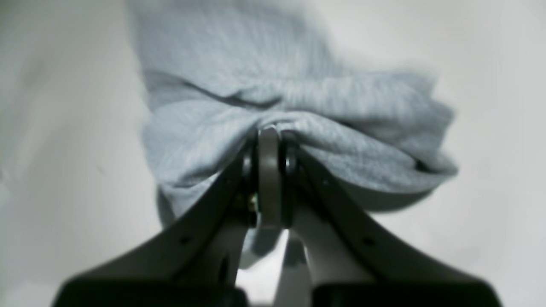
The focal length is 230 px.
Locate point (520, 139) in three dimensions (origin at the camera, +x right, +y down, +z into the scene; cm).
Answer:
(17.7, -1.0, 16.5)

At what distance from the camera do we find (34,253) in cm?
21.3

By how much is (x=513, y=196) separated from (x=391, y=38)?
150mm

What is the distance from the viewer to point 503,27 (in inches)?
7.34

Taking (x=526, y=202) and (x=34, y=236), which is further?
(x=34, y=236)

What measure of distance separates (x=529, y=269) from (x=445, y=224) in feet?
0.183

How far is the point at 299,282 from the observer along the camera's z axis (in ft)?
0.551

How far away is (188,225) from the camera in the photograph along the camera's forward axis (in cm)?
6.2

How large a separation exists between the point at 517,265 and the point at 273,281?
16.2 cm

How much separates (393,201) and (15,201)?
13.88 inches

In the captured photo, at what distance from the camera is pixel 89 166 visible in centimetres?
22.9

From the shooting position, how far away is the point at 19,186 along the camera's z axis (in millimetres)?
235

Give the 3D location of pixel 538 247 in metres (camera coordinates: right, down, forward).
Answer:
(0.173, 0.062, 0.149)

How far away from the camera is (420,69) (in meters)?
0.190

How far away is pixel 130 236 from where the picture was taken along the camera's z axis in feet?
0.663

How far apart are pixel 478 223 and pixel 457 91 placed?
99 mm

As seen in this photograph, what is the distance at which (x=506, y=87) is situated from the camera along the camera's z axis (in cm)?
17.5

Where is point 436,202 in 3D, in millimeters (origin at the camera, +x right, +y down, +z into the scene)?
(114, 34, 163)

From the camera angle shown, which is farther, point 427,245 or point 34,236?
point 34,236

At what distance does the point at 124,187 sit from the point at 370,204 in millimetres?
213
